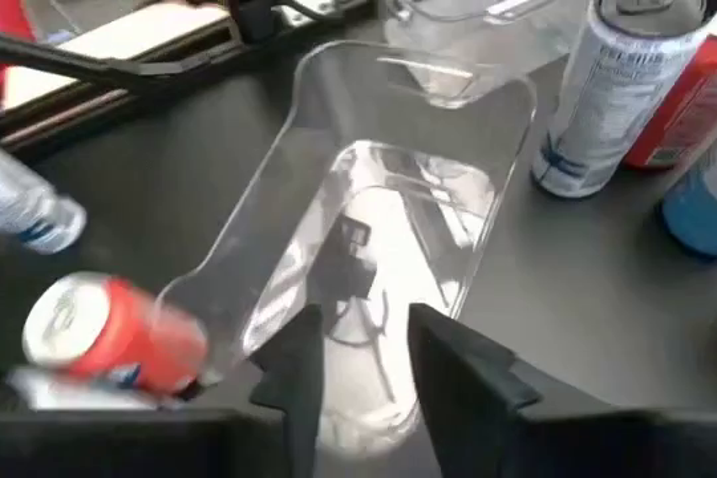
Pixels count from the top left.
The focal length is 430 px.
Input: Turn the picture a full 360 degrees. Is the silver-white can at [640, 39] now to the right or left of the red can at [98, 329]?
Output: right
Input: If the red can at [98, 329] and the silver-white can at [640, 39] traded places, would the silver-white can at [640, 39] end up to the left or right of the red can at [98, 329]?
Output: left
Input: To look directly at the blue-silver can at [705, 201], should a person facing the camera head-on turn right or left?
Output: left
Input: Suppose a fan blew on the blue-silver can at [705, 201] from the side that faces the centre of the picture. Which way would it get pushed, left or right?
Output: right
